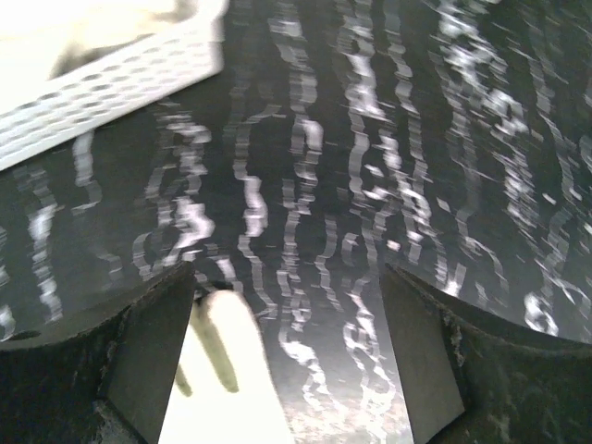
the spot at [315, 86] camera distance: 32.7 cm
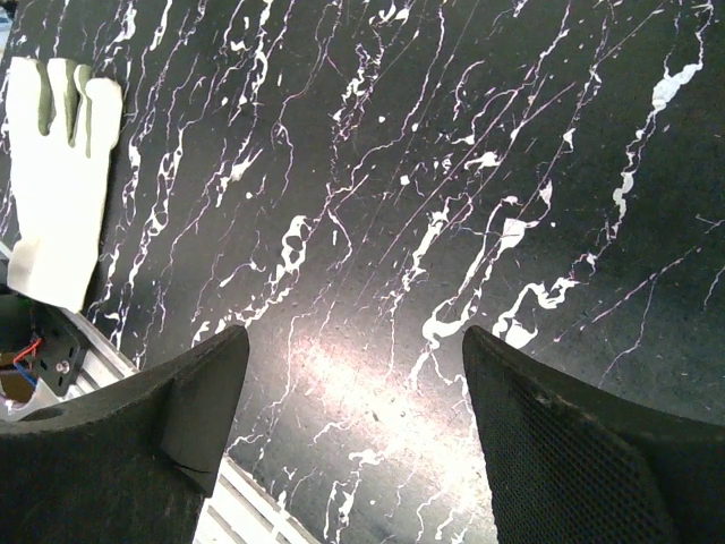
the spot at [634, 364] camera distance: 23.4 cm
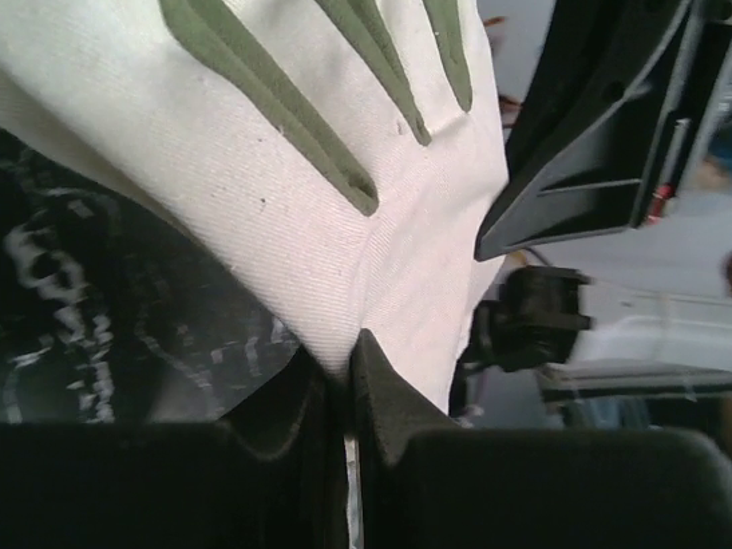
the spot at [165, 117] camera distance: 9.7 cm
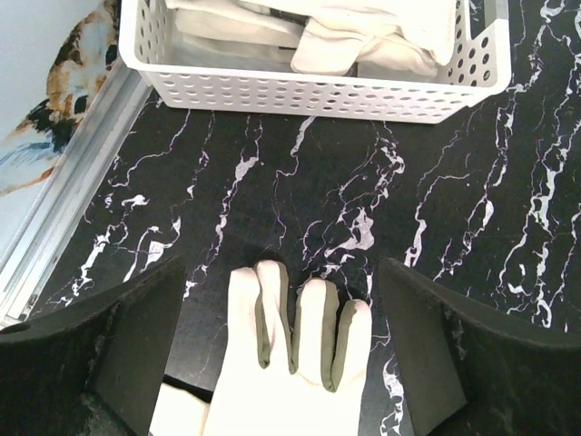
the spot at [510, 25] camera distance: 37.8 cm
